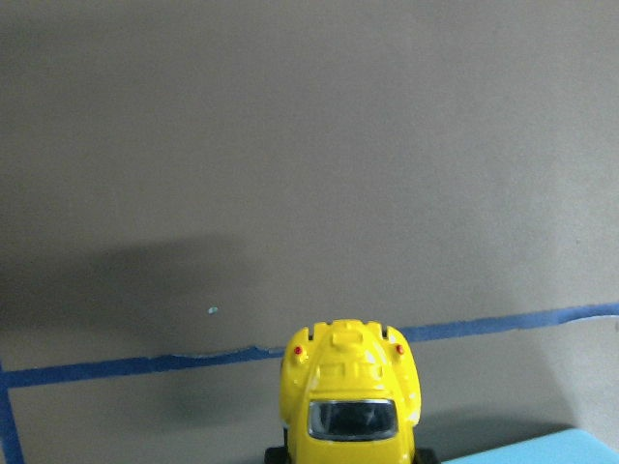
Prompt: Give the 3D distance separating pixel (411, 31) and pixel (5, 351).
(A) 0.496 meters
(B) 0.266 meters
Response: (B)

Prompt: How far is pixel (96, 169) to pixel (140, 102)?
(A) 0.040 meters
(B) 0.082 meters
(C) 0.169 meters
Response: (A)

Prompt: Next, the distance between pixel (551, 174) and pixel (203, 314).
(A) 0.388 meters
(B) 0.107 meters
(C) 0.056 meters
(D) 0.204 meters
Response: (D)

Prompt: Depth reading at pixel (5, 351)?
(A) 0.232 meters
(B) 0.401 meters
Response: (A)

